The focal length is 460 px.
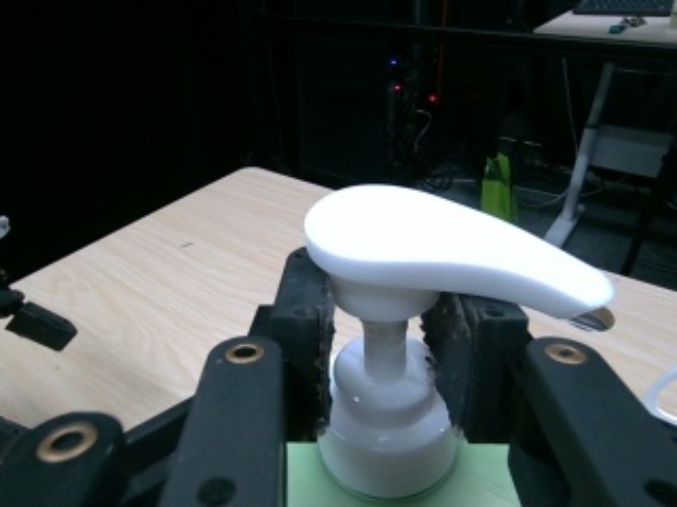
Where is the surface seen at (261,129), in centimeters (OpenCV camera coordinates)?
(-27.1, -43.4, 161.1)

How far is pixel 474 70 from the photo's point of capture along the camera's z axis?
5.950ft

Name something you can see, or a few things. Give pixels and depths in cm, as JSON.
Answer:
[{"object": "white collar", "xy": [390, 423], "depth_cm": 12.5}]

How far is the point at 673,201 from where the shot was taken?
1069 millimetres

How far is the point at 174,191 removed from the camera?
1643mm

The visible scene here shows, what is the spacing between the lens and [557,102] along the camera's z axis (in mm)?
1885

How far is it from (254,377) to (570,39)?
1.126 m

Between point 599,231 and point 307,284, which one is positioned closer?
point 307,284

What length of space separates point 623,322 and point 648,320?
25mm

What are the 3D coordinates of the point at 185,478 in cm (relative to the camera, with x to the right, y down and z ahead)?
(-1.6, 2.3, 4.7)

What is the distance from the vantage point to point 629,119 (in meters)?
1.708

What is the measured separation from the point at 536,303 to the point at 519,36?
1.097m

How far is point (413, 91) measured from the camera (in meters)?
1.995

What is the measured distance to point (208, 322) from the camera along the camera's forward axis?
46.0 centimetres

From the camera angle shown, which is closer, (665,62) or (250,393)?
(250,393)

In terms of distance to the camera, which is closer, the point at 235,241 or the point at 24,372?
the point at 24,372

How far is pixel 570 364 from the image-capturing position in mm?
67
